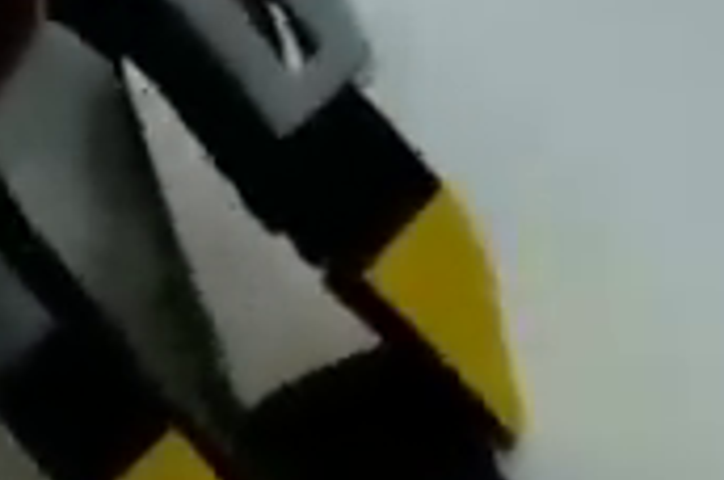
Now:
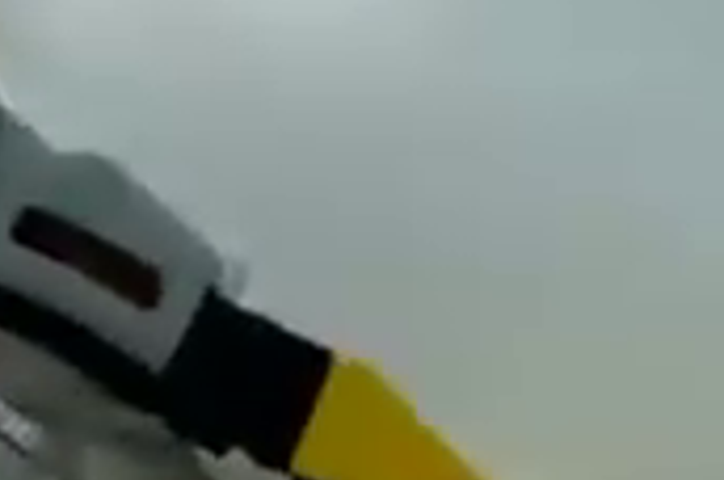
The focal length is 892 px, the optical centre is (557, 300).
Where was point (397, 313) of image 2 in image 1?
hidden
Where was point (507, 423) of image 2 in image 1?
[511, 326]
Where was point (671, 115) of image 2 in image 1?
out of view
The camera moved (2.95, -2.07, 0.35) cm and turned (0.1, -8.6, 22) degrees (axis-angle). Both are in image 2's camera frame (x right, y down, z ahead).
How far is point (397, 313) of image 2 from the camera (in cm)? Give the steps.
In image 1: hidden, so can't triangulate
Depth ≈ 19.9 cm
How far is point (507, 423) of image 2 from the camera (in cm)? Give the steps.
In image 1: (511, 326)
Lens distortion: small
Without the rotation = (511, 326) rotated by (-0.1, 8.6, -22) degrees = (655, 318)
Parallax in x = 655 − 507 = 148 px
Pixels from centre = 655 − 557 = 98 px
Depth = (focal length × move right − pixels from centre × move ahead) ÷ parallax = (892 × 2.95 − 98 × 0.35) ÷ 148 = (2631.4 − 34.3) ÷ 148 = 2597.1 ÷ 148 = 17.5 cm
